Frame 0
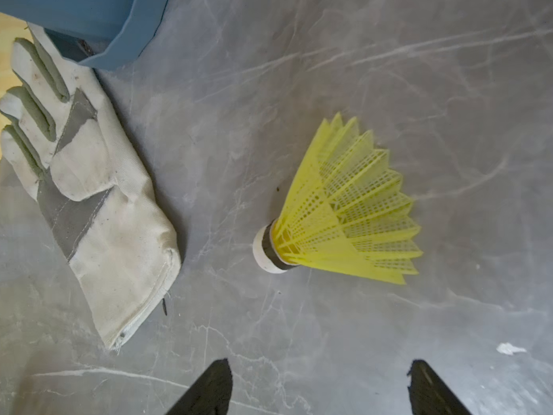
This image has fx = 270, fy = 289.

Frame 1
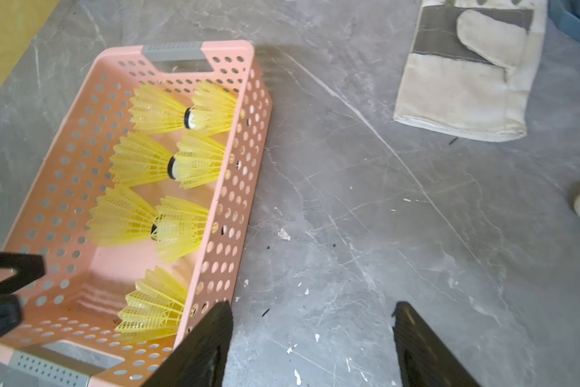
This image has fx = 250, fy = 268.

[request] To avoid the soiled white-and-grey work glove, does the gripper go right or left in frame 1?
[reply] Left
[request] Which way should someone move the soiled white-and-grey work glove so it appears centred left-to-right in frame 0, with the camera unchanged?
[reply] Right
